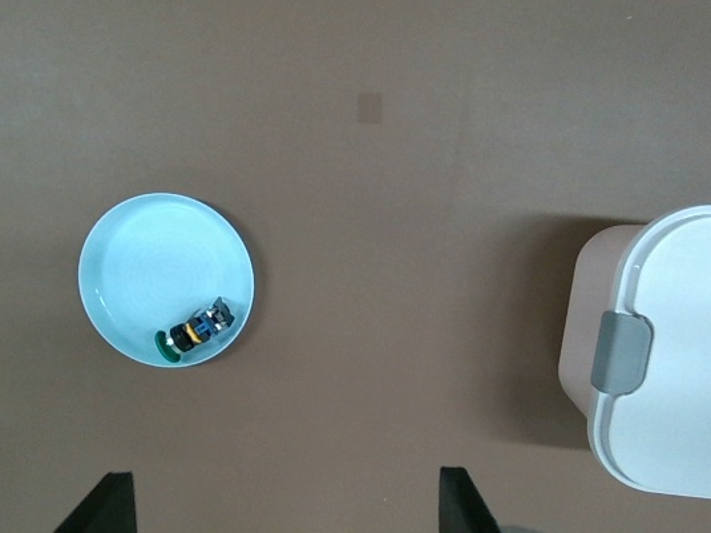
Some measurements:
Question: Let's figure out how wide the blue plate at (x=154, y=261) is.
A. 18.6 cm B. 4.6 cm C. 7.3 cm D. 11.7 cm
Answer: A.

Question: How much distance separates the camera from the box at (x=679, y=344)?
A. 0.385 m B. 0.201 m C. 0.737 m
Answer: A.

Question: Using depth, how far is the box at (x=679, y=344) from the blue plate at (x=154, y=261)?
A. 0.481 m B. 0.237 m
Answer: A.

